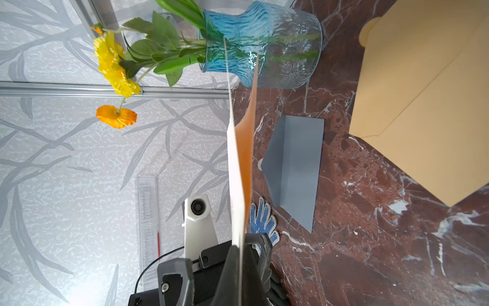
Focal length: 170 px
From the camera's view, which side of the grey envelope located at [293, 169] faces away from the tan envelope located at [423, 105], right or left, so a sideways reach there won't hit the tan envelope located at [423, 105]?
left
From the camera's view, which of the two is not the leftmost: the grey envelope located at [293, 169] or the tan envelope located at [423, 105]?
the tan envelope
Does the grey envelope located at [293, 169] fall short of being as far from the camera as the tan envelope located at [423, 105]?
no
